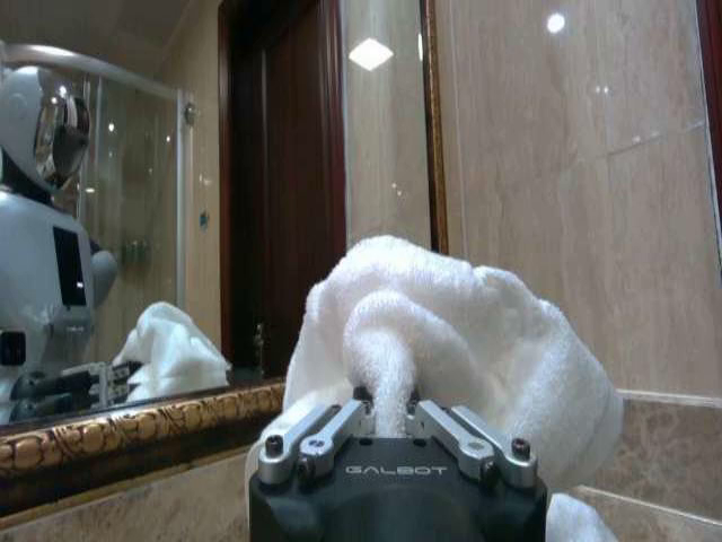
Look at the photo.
Straight-line distance, the towel at (451, 328) to point (186, 421): 281mm.
Measured from the camera, the towel at (451, 328) is 200mm away.
Relative to the camera, point (397, 270) sits at a depth of 206mm.
Point (518, 381) lies at a distance from point (514, 373) of about 4mm.
